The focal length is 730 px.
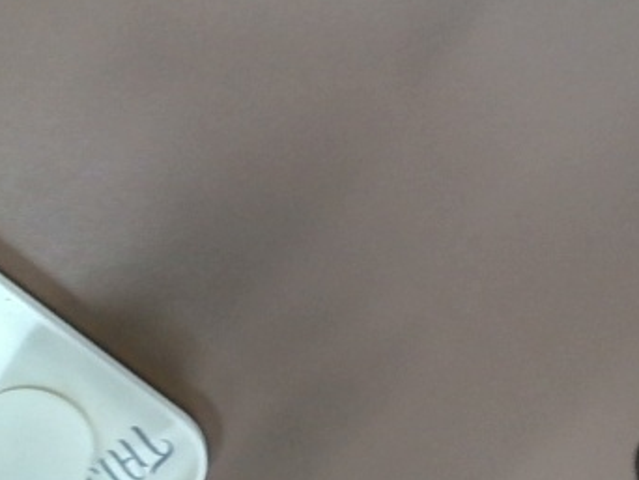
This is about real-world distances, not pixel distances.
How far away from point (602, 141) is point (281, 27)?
0.463 feet

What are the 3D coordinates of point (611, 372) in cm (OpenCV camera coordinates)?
(14.1, 6.4, 34.1)

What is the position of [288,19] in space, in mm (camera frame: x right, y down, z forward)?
(-12, -86, 284)

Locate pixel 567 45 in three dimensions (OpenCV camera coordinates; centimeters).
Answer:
(9.9, -7.8, 28.6)

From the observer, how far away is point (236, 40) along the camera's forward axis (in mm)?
287

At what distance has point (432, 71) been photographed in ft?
0.953

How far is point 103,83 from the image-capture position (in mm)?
294

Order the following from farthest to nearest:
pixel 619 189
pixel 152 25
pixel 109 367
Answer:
1. pixel 109 367
2. pixel 619 189
3. pixel 152 25

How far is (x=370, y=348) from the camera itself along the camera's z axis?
1.109 feet

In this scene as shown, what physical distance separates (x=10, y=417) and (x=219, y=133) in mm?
154

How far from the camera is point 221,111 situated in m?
0.298

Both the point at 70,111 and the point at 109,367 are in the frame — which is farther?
the point at 109,367

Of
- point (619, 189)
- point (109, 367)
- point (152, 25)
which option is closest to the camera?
point (152, 25)

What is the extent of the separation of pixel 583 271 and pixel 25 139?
0.248 m

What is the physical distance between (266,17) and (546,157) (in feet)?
0.423

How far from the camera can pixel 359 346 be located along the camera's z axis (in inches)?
13.29

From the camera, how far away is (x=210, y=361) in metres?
0.342

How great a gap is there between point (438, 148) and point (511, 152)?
0.102 ft

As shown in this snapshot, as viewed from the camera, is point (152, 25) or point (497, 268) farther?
point (497, 268)

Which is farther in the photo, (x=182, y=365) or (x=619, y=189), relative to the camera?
(x=182, y=365)

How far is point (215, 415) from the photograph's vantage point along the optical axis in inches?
13.90

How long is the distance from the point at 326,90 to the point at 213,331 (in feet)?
0.401

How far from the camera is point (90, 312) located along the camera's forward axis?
334 mm
